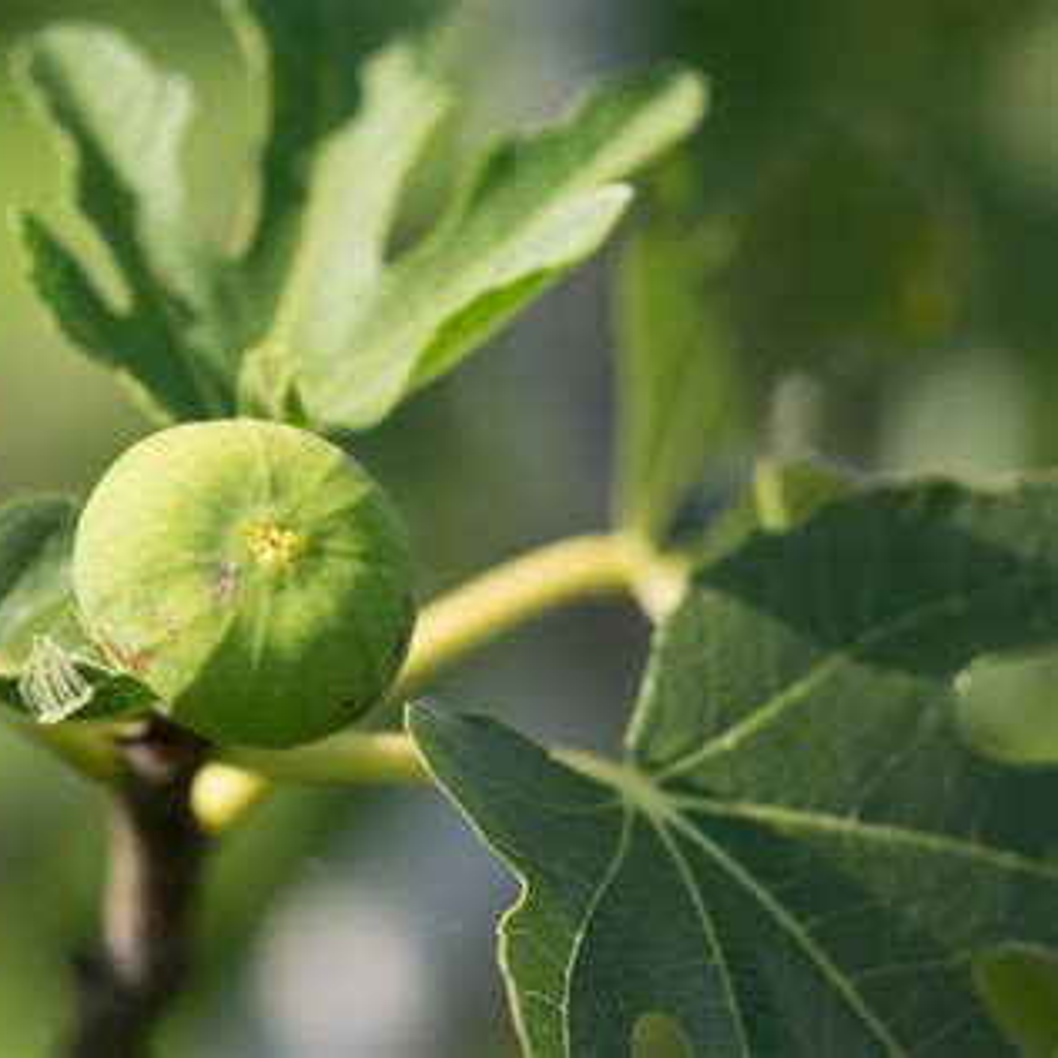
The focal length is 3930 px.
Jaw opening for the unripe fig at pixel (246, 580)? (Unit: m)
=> 0.038m
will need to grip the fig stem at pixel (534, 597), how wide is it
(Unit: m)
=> 0.008m
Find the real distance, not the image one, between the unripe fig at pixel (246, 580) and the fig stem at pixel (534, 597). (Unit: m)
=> 0.120m
